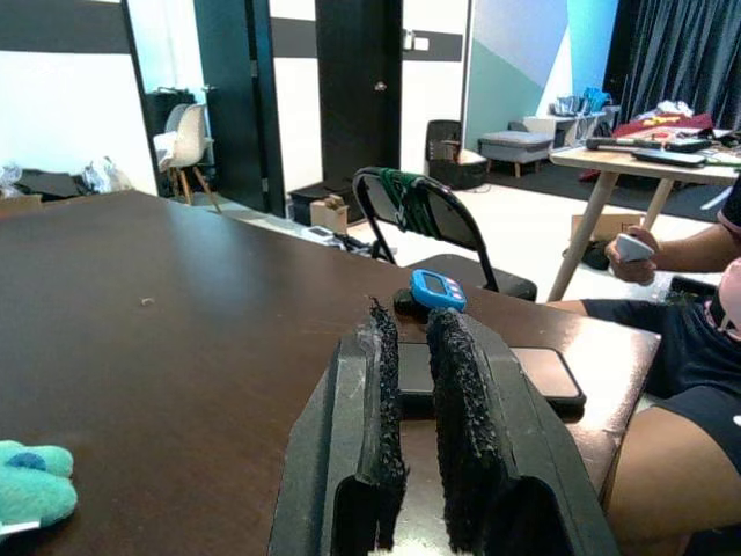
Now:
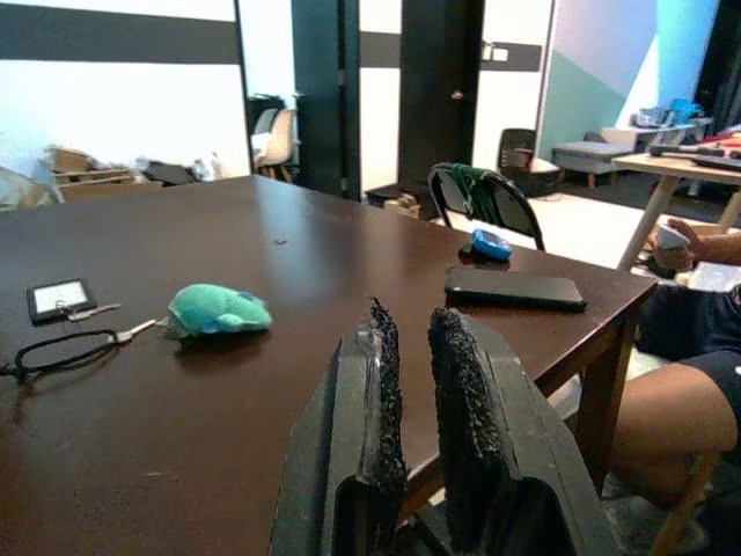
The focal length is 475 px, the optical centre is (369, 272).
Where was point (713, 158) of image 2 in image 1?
[651, 151]
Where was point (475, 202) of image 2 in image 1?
[407, 211]
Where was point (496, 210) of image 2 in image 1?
[431, 219]
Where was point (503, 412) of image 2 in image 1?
on the gripper
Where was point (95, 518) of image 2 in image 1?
out of view
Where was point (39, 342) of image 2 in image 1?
out of view
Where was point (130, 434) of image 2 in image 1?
out of view
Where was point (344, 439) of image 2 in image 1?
on the gripper
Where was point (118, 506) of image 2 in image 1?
out of view
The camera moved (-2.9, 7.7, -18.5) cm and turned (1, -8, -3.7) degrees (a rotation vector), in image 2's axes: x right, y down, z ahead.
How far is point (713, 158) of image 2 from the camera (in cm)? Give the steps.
Match in image 1: (651, 151)
Lens distortion: small
Corrected for the turn = (651, 151) rotated by (-1, 8, 3.7) degrees = (756, 170)
Shift in x = 756 - 713 = 43 px
Pixels from centre = 756 - 369 = 387 px
Depth = (focal length * move right - pixels from centre * move ahead) / shift = (475 * (-2.9) - 387 * (-18.5)) / 43 = (-1377.5 - (-7159.5)) / 43 = 5782 / 43 = 134.5 cm
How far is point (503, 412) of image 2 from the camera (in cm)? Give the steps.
Match in image 1: it moves with the camera, so can't triangulate
Depth: about 7.4 cm
